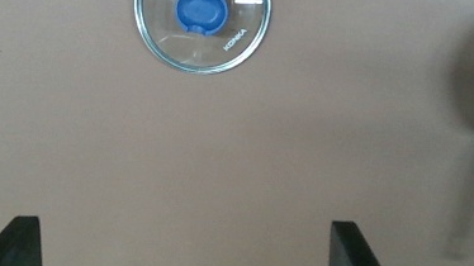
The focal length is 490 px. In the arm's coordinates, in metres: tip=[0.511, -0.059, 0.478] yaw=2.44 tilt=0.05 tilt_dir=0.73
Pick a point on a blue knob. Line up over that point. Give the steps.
Blue knob: at (203, 13)
Going straight down, the gripper lands at: (211, 60)
Error right in the image ≈ -0.008 m
Error up in the image ≈ 0.062 m
Image right, in the arm's axes = (cos(yaw), sin(yaw)) = (cos(2.44), sin(2.44)) = (-0.764, 0.645)
Image up, in the arm's axes = (-sin(yaw), cos(yaw)) = (-0.645, -0.764)
Move = error right × image right + error up × image up = -0.008 × (-0.764, 0.645) + 0.062 × (-0.645, -0.764) = (-0.034, -0.053) m
Goal = tip + move = (0.511, -0.059) + (-0.034, -0.053) = (0.477, -0.112) m
Length of the move = √((-0.034)² + (-0.053)²) = 0.063 m
Lined up before the move (within 0.02 m)? 0.063 ≥ 0.02, so no
